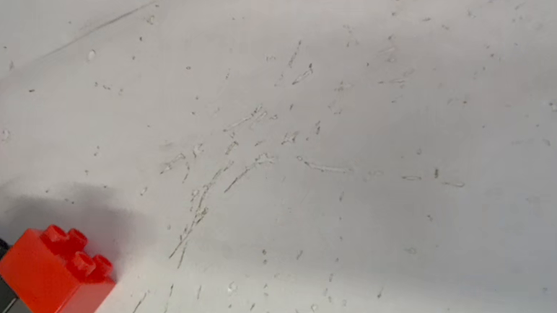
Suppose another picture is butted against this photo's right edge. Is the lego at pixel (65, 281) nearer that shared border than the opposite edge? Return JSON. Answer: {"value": "no"}
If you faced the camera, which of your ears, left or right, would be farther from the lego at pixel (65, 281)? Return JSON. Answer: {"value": "left"}
